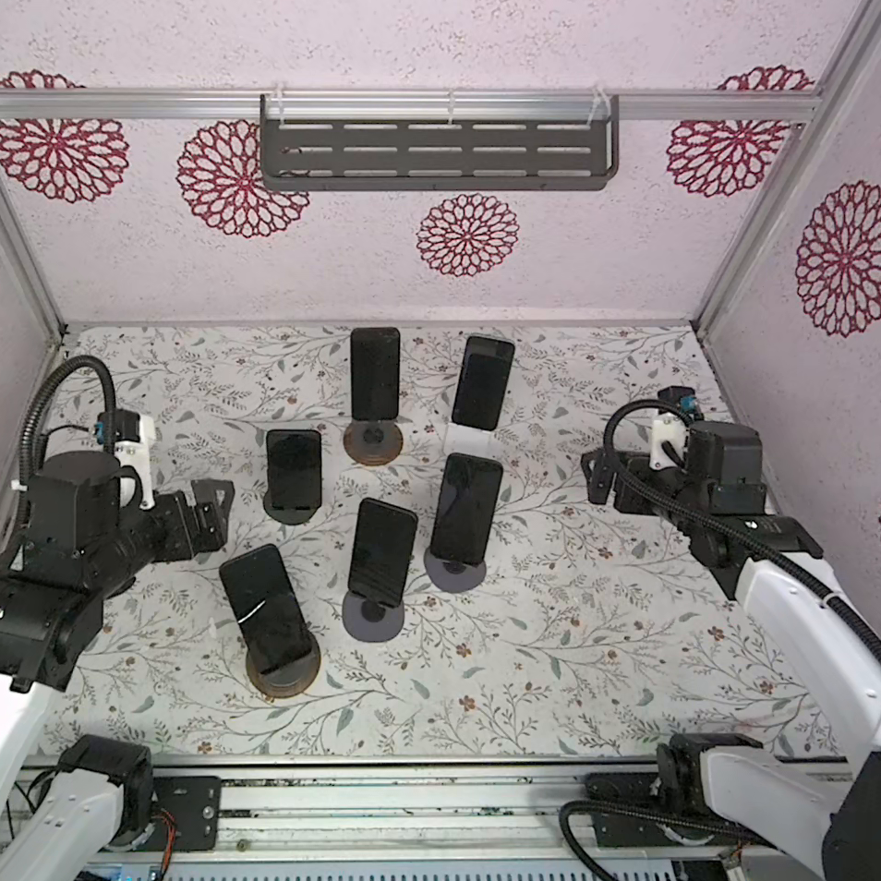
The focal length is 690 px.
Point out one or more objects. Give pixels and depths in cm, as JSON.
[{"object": "back wooden base stand", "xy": [369, 442], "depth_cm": 107.4}, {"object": "back left black phone", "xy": [375, 364], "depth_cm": 99.4}, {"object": "grey round right stand", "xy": [450, 574], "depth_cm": 93.7}, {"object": "dark left phone stand", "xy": [288, 507], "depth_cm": 96.2}]
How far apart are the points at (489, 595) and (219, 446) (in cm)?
46.2
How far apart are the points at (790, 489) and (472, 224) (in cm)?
65.8
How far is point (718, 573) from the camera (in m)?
0.61
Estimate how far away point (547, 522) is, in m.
0.99
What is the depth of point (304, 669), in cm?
85.1
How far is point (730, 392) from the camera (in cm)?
121.5
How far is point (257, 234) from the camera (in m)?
1.14
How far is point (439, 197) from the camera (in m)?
1.09
